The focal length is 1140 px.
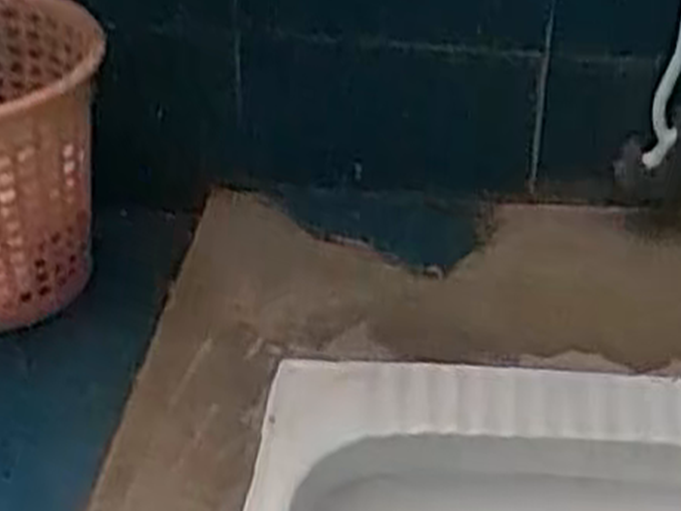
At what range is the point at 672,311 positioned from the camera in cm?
115.8

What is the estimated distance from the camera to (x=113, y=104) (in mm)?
1177

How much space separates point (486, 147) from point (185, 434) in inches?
21.17

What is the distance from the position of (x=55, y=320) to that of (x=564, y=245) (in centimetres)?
53.7

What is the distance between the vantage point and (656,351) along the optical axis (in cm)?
112.3

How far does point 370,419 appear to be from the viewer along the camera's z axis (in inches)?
40.29

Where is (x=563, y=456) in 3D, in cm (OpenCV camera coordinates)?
(20.0, 18.0, 100.6)

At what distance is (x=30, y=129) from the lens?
39.02 inches

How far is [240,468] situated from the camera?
0.969 metres

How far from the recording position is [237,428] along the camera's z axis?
100.6cm

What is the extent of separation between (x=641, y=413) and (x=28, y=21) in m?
0.662

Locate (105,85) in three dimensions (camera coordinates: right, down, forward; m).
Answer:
(-0.228, -0.166, 1.165)

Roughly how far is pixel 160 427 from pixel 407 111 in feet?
1.563

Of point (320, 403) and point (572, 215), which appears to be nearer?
point (320, 403)

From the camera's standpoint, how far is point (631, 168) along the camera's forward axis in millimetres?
1288

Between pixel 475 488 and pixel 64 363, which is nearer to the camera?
pixel 475 488

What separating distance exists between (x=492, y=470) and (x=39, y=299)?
459 millimetres

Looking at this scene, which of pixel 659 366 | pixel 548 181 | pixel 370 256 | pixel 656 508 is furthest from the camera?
pixel 548 181

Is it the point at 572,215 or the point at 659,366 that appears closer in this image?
the point at 659,366

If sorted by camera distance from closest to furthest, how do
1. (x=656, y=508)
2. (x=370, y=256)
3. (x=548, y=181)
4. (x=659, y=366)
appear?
(x=656, y=508), (x=659, y=366), (x=370, y=256), (x=548, y=181)

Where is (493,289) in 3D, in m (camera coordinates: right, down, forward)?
(0.156, 0.034, 1.157)

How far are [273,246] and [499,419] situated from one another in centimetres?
38.2

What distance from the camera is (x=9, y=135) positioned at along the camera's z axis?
3.221ft
